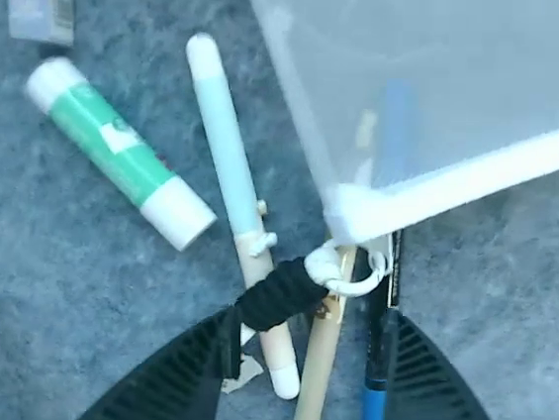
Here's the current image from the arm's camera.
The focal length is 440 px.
Prompt: Check the length of the green glue stick @ (58, 88).
a) 1.8in
b) 6.4in
c) 3.4in
d) 12.3in
Response: c)

Prompt: the green glue stick @ (58, 88), width
a) 5.5in
b) 1.4in
c) 0.7in
d) 2.8in
Response: c)

Prompt: Quick check: how far is the green glue stick @ (58, 88) from the tan pen @ (326, 320)?
a) 5.2in
b) 21.5in
c) 10.5in
d) 43.8in
Response: a)

